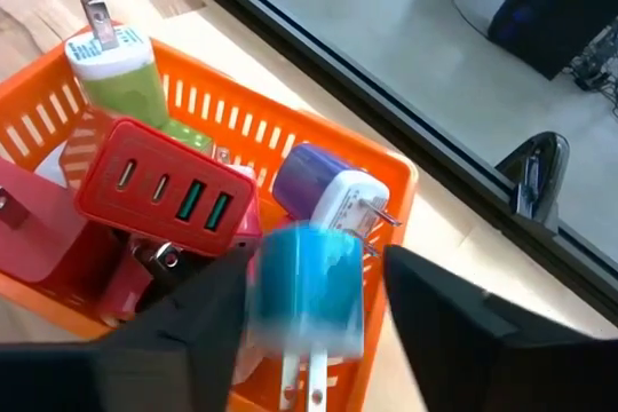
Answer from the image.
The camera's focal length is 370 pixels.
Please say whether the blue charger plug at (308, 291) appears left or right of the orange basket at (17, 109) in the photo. Right
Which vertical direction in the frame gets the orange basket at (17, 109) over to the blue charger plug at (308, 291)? Down
